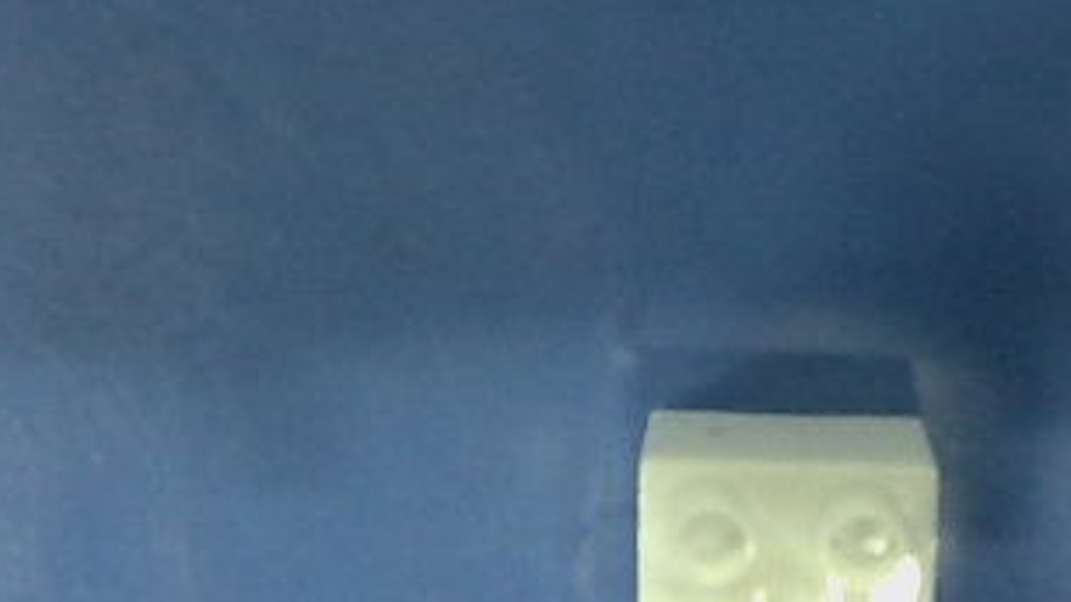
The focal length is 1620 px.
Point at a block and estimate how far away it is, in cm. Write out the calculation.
Location: (785, 533)
Opposite edges: (639, 573), (933, 582)
Size in the image = √((933 − 639)² + (582 − 573)²) = 294 px
Real size ≈ 3.4 cm
Depth = focal length × real size ÷ size in the image = 1620 × 3.4 ÷ 294 = 18.7 cm
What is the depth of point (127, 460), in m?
0.219
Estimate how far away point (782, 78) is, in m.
0.203
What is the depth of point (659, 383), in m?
0.212
